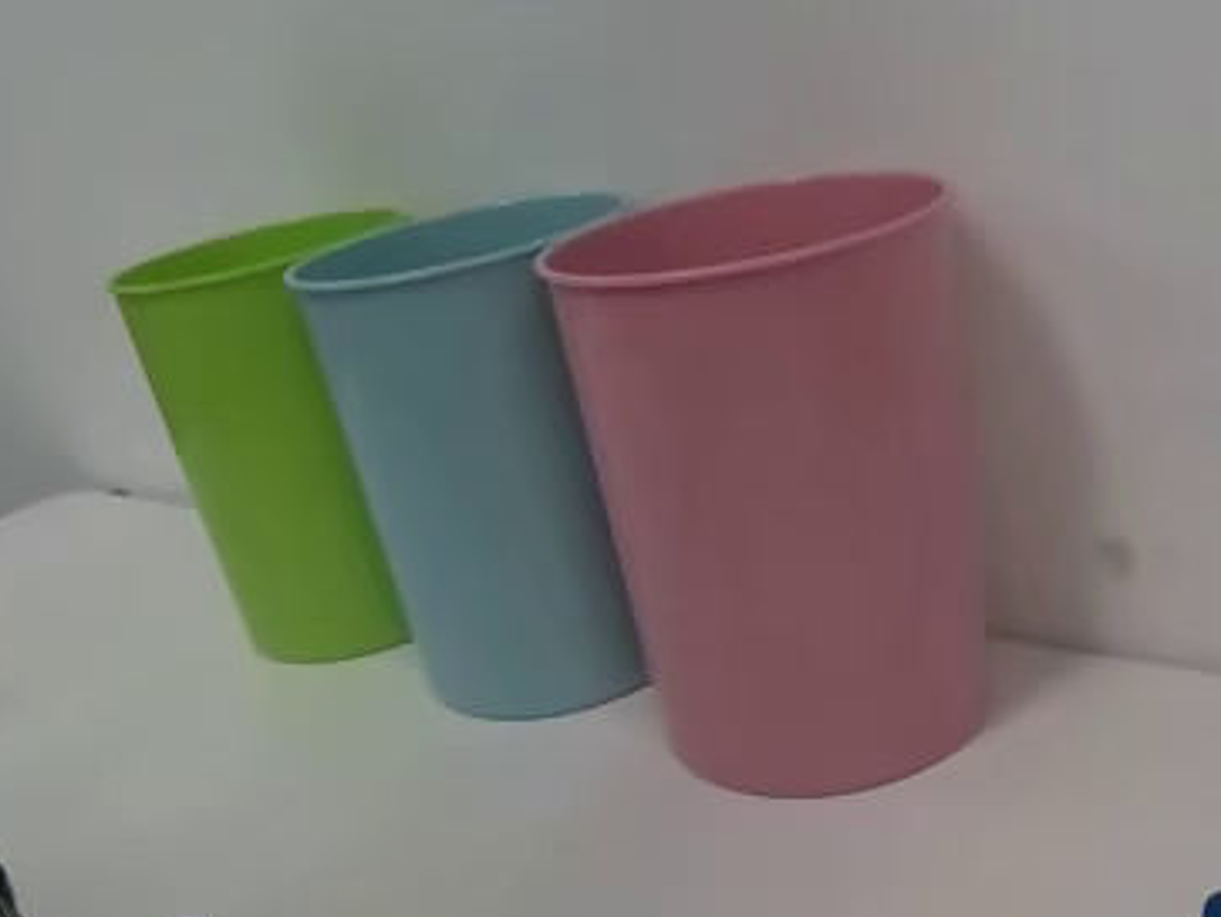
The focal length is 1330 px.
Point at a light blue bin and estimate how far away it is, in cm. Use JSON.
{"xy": [453, 396], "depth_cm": 56.9}
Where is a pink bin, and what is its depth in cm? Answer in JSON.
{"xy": [780, 433], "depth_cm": 47.6}
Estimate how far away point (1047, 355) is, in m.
0.564
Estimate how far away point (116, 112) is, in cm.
88.3
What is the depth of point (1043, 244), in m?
0.544
